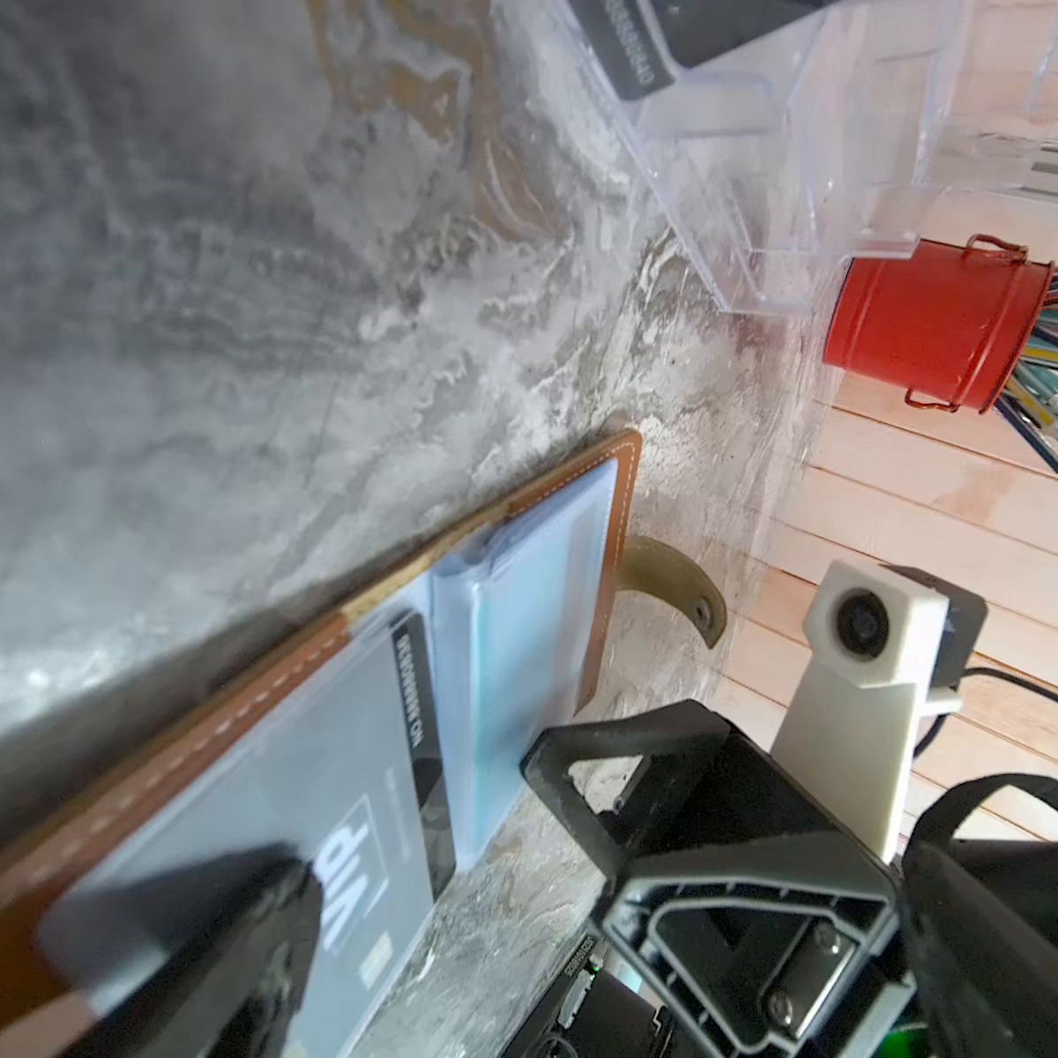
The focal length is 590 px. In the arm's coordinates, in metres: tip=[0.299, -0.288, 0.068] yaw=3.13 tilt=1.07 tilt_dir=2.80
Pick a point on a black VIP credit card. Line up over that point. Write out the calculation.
Black VIP credit card: at (624, 56)
Spot straight below the gripper: (379, 746)
Gap right in the image ≈ 0.084 m
Gap up in the image ≈ 0.090 m
Image right, in the arm's axes = (cos(yaw), sin(yaw)) = (cos(3.13), sin(3.13)) = (-1.000, 0.012)
Image up, in the arm's axes = (-sin(yaw), cos(yaw)) = (-0.012, -1.000)
Move = gap right × image right + gap up × image up = 0.084 × (-1.000, 0.012) + 0.090 × (-0.012, -1.000) = (-0.085, -0.089) m
New position = tip + move = (0.299, -0.288) + (-0.085, -0.089) = (0.214, -0.377) m
Distance to move = √((-0.085)² + (-0.089)²) = 0.123 m
Lined up before moving (within 0.02 m)? 0.123 ≥ 0.02, so no
